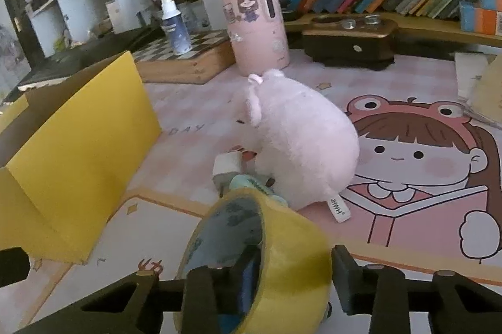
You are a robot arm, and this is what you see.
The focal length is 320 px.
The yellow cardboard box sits 8.0 inches from the camera.
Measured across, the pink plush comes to 3.0 inches.
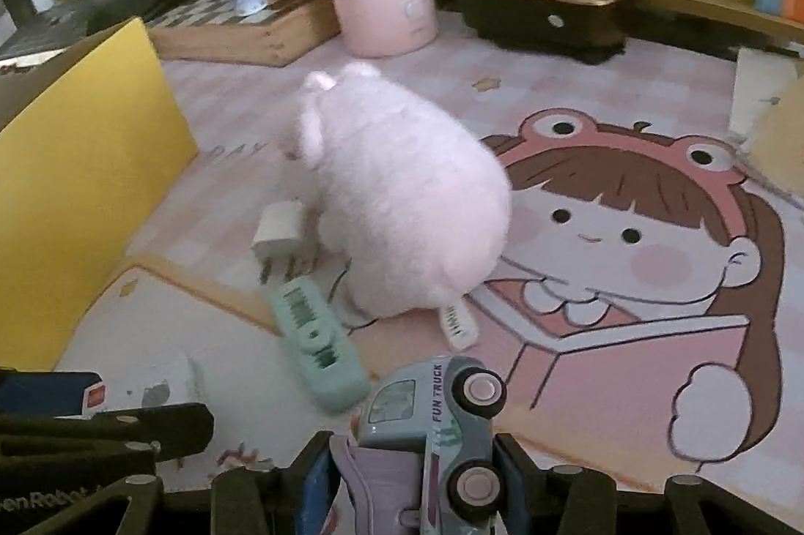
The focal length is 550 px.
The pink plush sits 7.7 inches from the camera.
